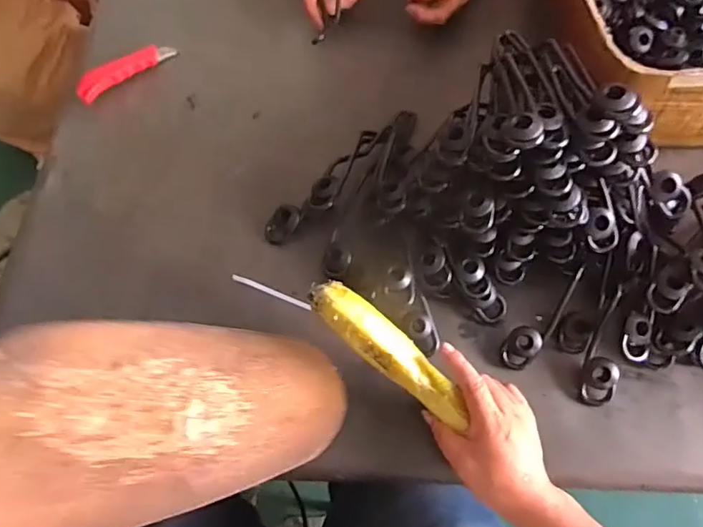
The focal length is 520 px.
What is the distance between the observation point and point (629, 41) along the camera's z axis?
66.5 centimetres

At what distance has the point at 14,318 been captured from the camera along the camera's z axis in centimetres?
56.7

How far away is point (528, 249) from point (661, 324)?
154 millimetres

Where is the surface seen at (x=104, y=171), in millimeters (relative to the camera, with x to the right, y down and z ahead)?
(-308, -113, 663)

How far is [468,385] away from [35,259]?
497mm

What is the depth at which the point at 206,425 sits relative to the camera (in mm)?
495

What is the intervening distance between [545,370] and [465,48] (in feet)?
1.576

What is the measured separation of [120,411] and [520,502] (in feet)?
1.230

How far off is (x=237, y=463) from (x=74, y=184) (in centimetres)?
40.5

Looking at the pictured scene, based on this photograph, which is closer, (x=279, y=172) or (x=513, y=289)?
(x=513, y=289)

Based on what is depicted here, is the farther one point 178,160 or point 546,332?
point 178,160

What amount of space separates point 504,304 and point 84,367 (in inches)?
17.15

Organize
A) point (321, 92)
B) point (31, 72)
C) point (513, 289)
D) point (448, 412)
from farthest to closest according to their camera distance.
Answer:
point (31, 72) > point (321, 92) > point (513, 289) > point (448, 412)

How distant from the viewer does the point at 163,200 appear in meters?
0.656

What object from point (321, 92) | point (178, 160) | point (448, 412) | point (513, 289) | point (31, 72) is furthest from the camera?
point (31, 72)

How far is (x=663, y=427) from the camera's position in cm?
52.6

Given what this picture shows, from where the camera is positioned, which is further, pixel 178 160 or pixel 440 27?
pixel 440 27

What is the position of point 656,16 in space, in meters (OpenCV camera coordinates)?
(0.386, -0.311, 0.669)

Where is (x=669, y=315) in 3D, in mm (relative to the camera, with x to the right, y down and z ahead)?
(330, 55, 532)

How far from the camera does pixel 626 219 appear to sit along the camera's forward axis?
0.563 meters

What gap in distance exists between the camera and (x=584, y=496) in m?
1.158

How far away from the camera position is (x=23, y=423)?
0.465 m

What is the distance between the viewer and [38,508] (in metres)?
0.432
